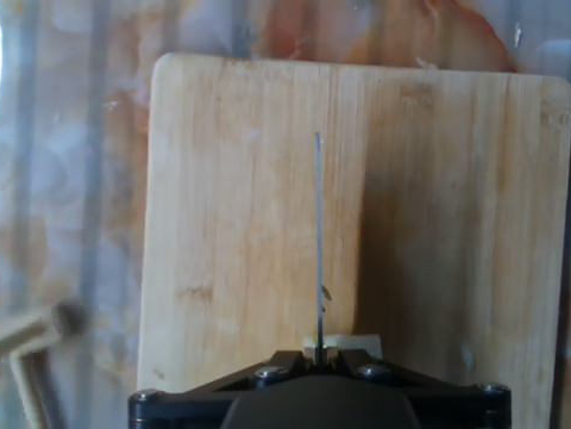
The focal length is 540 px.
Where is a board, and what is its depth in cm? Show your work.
Pixel: (447, 141)
Endpoints: (145, 227), (561, 253)
Size in the image = √((561 − 145)² + (253 − 227)²) = 417 px
Actual size ≈ 23.5 cm
Distance from the camera = focal length × actual size / size in the image = 540 × 23.5 / 417 = 30.4 cm
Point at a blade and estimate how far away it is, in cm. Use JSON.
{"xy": [318, 143], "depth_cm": 29.7}
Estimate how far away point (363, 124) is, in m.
0.30
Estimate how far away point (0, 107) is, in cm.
30.8
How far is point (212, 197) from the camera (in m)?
0.30
